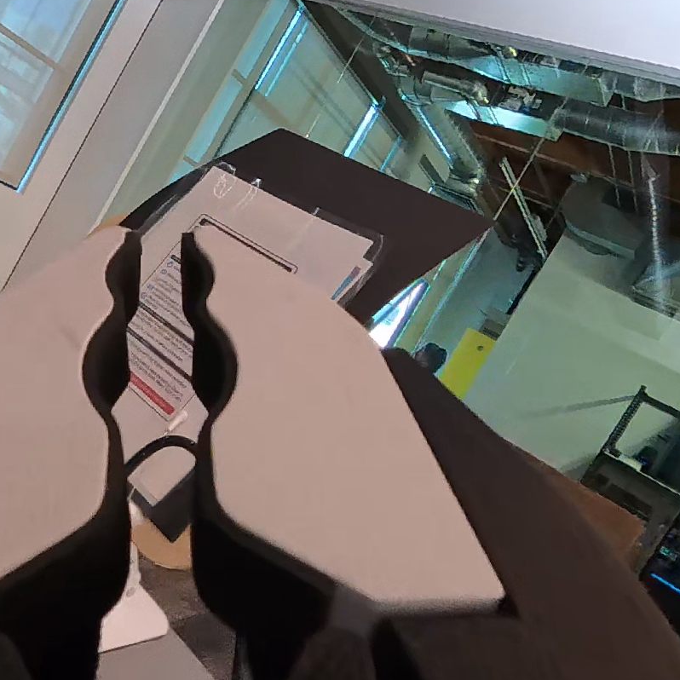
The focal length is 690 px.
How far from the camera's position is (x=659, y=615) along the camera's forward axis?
7.5 centimetres

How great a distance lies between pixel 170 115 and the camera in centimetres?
377.4

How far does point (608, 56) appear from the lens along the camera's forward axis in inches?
112.56

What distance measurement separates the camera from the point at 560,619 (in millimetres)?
72

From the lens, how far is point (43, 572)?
0.211 ft

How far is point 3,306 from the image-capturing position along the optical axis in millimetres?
94

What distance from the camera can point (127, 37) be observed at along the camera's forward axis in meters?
3.543

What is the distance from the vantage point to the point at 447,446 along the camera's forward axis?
87 mm

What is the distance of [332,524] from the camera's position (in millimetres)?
75
